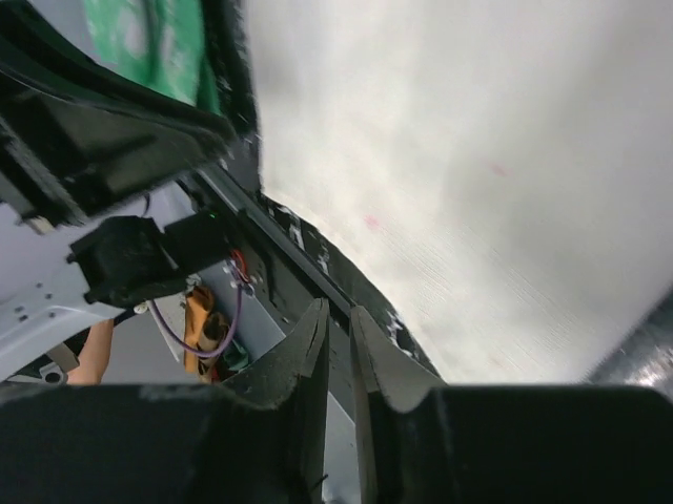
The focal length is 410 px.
estimated depth of point (504, 74):
135 mm
true distance point (342, 46) to point (216, 212):
306 mm
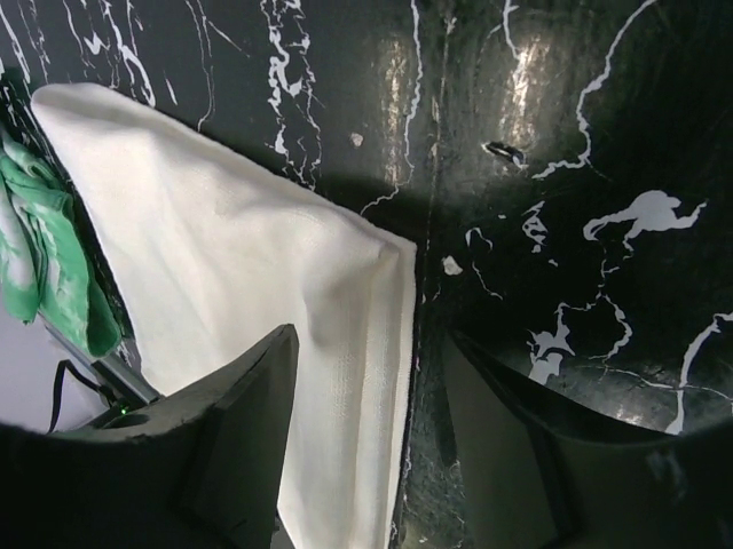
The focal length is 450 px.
estimated depth of point (467, 183):
121 mm
true distance point (318, 345) to point (452, 349):
53 mm
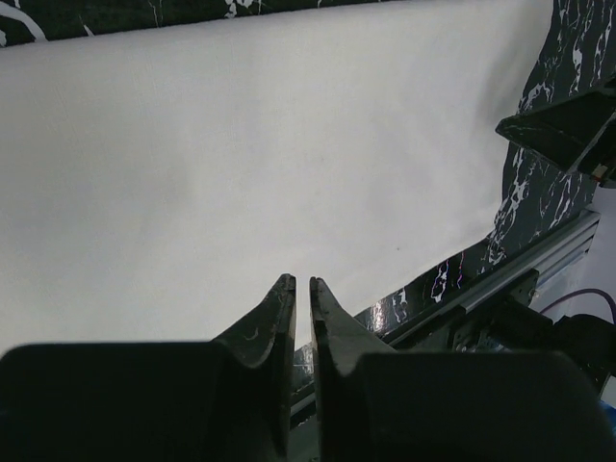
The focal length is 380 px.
estimated depth of point (166, 40):
175 mm
true distance point (166, 40) to point (57, 24):
43 mm
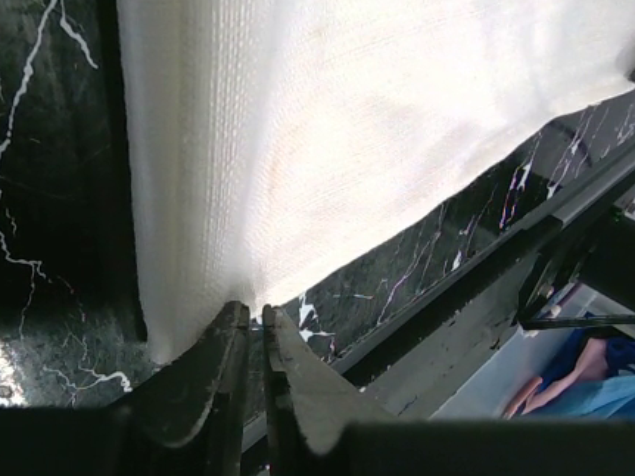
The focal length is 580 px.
estimated depth of point (385, 195):
187 mm
true distance point (81, 320) to point (75, 75):
53 mm
